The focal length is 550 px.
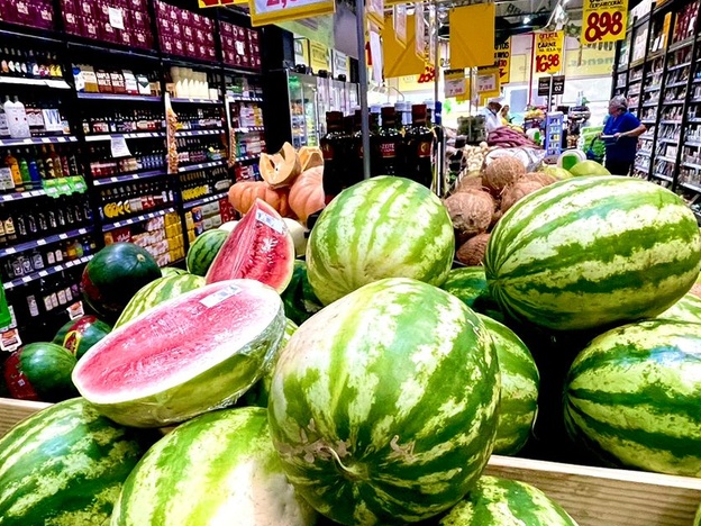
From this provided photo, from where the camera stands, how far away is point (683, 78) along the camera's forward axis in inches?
424

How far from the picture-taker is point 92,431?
0.86 metres

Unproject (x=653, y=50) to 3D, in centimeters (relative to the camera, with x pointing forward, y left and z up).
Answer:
(1278, -641, 442)

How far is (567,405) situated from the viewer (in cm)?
101

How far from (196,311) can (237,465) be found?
15.7 inches

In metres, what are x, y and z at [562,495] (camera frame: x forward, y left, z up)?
(0.87, -0.34, -0.38)

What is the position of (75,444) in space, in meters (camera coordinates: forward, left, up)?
(0.83, 0.44, -0.29)

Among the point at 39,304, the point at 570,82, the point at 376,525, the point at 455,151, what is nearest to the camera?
the point at 376,525

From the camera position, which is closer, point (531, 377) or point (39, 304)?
point (531, 377)

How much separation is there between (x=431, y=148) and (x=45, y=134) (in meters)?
4.12

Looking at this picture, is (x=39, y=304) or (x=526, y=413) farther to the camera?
(x=39, y=304)

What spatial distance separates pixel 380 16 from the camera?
3.81 m

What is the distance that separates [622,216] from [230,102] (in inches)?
326

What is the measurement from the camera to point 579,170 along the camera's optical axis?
9.95 ft

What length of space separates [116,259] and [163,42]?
6.08 metres

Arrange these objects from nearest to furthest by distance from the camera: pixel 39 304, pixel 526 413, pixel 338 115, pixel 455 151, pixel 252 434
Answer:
pixel 252 434
pixel 526 413
pixel 338 115
pixel 39 304
pixel 455 151

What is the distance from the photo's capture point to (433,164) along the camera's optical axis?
10.3ft

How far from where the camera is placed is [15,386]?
1313 mm

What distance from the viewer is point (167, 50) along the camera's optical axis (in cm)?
699

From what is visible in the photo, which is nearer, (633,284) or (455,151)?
(633,284)

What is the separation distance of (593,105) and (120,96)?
26225 millimetres

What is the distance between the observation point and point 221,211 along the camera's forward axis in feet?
27.2

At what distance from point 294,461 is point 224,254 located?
2.88 ft
